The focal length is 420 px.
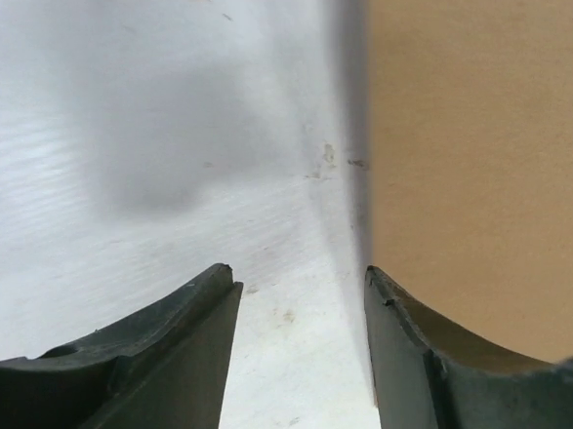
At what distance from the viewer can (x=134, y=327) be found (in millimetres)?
90

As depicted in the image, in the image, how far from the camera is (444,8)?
16.1 centimetres

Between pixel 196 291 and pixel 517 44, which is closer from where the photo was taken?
pixel 196 291

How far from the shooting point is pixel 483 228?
0.225 m

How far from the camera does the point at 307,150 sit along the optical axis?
0.176 meters

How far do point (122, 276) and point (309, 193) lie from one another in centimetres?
8.6

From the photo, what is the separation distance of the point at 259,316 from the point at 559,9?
0.638 ft

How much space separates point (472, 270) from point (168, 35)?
0.198 metres

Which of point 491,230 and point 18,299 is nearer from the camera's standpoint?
point 18,299

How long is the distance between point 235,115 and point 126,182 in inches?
1.83

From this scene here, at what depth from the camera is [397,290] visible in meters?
0.113

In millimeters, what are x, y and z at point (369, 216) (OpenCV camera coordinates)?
(42, 1, 209)

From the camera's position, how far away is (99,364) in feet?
0.205

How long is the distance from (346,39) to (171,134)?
0.073 metres

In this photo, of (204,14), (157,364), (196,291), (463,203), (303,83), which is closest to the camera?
(157,364)

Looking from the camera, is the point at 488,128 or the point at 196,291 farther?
the point at 488,128

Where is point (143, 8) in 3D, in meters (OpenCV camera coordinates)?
(-0.043, -0.062, 0.130)

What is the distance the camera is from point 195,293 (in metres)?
0.111

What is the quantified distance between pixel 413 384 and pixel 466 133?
153 mm

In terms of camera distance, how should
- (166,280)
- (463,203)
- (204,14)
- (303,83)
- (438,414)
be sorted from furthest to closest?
(463,203) > (166,280) > (303,83) > (204,14) > (438,414)

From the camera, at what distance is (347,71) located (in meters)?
0.164

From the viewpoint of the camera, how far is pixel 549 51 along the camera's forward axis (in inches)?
7.01

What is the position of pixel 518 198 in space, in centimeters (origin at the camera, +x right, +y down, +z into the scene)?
(12.4, -0.9, 21.8)
